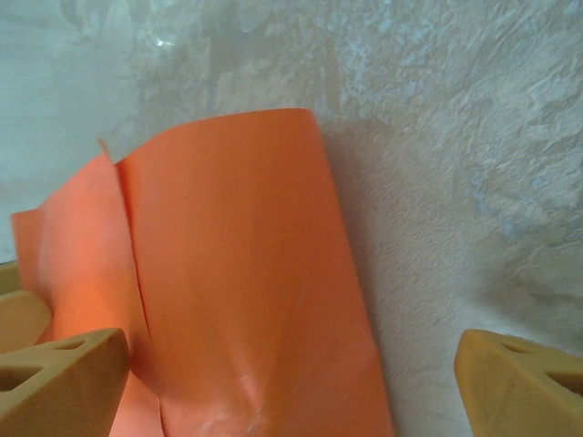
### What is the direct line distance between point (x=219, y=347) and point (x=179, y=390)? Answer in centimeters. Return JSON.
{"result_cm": 1.7}

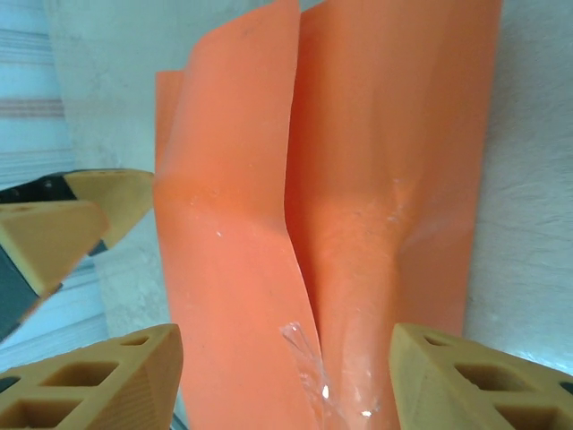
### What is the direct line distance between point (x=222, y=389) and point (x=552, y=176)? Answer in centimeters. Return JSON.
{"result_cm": 18.0}

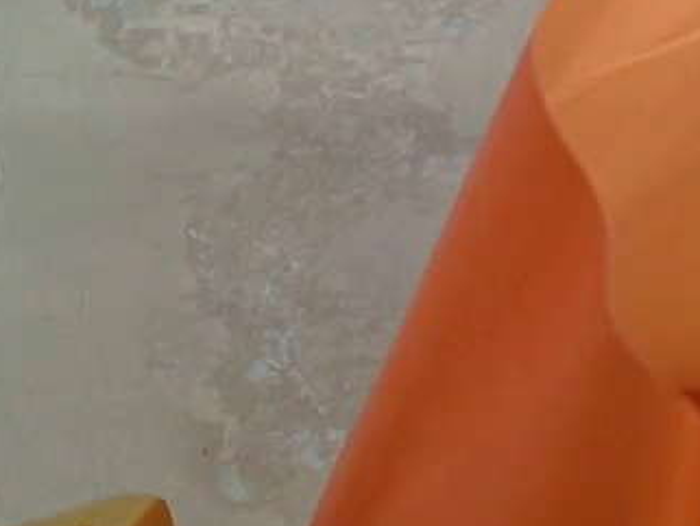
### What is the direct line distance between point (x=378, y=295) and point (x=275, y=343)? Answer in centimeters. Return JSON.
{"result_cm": 4.2}

